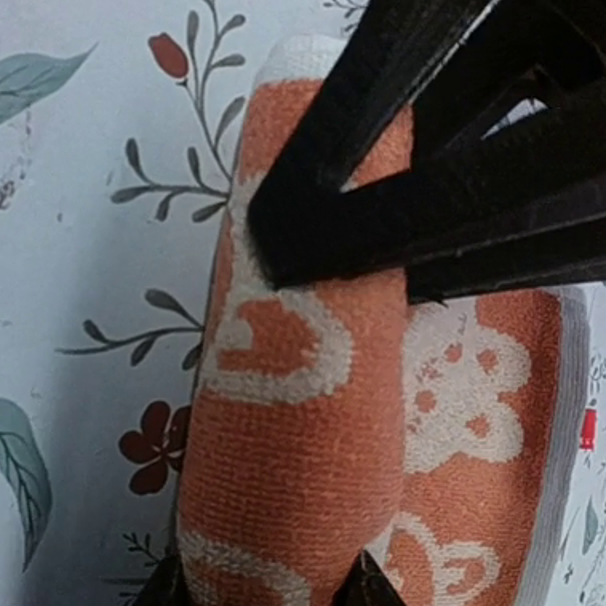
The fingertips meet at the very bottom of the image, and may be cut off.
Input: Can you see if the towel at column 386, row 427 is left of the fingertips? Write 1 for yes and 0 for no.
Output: 0
